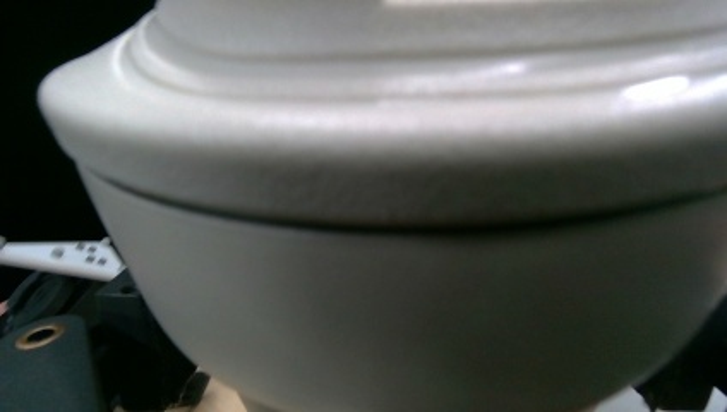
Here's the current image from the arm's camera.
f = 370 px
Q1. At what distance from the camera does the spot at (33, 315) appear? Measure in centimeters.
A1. 20.2 centimeters.

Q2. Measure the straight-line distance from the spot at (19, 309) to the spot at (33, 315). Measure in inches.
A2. 0.6 inches.

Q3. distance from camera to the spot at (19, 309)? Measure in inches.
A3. 8.2 inches.

